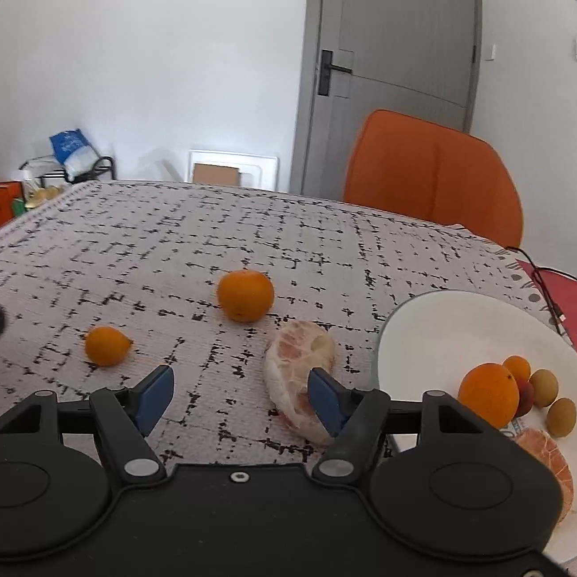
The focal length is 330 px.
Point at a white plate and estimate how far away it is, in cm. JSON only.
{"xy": [436, 337], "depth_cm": 18.9}
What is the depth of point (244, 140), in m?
1.538
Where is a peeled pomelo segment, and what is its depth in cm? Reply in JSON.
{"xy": [300, 347], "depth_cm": 18.6}
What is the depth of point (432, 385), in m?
0.171
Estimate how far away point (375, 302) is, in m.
0.252
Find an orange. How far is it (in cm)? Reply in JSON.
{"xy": [246, 293], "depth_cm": 21.4}
